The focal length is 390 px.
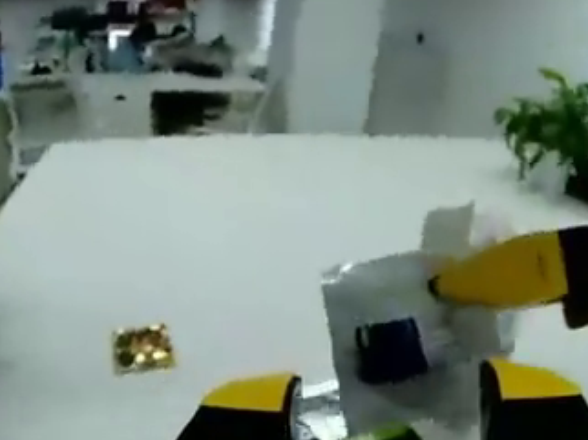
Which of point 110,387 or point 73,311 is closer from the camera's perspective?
point 110,387

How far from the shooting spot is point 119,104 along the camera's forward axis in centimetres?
213.8

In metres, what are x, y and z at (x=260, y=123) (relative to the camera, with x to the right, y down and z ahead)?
(-0.182, -0.487, 1.942)

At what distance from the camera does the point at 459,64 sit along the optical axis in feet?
9.48

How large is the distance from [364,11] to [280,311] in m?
3.00

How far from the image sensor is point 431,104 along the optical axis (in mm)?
3266

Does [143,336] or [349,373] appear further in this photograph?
[143,336]

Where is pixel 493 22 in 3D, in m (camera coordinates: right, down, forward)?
(1.525, -1.569, 2.479)

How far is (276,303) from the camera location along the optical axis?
45.8 cm

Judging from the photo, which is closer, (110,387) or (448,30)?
(110,387)

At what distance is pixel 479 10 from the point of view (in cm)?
258.5

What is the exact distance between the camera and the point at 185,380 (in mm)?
336

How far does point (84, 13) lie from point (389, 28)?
4.11 meters

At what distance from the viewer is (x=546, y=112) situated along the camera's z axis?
0.85 m

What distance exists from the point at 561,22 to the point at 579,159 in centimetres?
186.9

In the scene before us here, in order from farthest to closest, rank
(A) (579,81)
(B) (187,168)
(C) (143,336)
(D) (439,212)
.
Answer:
(A) (579,81) → (B) (187,168) → (C) (143,336) → (D) (439,212)

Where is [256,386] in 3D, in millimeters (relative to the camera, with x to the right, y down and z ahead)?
(-12, 45, 100)

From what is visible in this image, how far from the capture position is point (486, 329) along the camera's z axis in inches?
5.19

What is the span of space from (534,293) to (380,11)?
10.777 ft

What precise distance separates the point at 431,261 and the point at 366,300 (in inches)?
1.17

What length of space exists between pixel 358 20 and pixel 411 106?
3.508 ft

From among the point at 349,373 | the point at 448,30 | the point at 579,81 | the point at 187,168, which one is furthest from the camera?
the point at 448,30

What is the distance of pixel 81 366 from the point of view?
0.33 meters
